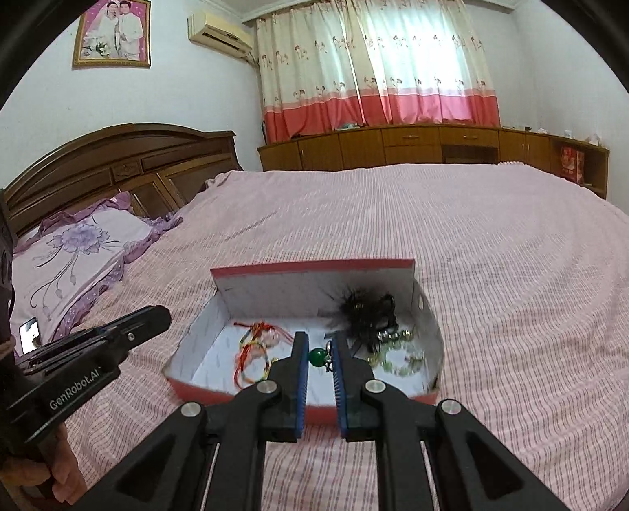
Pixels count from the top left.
What's the depth of the dark wooden headboard at column 126, row 160 in this frame? Use a full sentence.
=> By my estimate, the dark wooden headboard at column 126, row 160 is 0.86 meters from the camera.
Which one is closer to the lens, the surface at column 225, row 175 or the surface at column 260, row 221, in this image? Use a full sentence.
=> Looking at the surface at column 225, row 175 and the surface at column 260, row 221, what sits nearer the lens is the surface at column 260, row 221.
What's the z-distance of the surface at column 438, row 160 from the camera? Use a full sentence.
=> The depth of the surface at column 438, row 160 is 1.86 meters.
What is the direct line distance between the surface at column 260, row 221 and the dark wooden headboard at column 126, row 160? Use a full sentence.
=> Between the surface at column 260, row 221 and the dark wooden headboard at column 126, row 160, the distance is 0.81 meters.
What's the distance from my viewpoint to the surface at column 344, row 141? Use a full sentence.
=> The surface at column 344, row 141 is at a depth of 2.00 meters.
Which is nearer to the camera, would you say: the surface at column 216, row 76 or the surface at column 419, row 84? Use a full sentence.
=> Of the surface at column 216, row 76 and the surface at column 419, row 84, nearest the camera position is the surface at column 216, row 76.
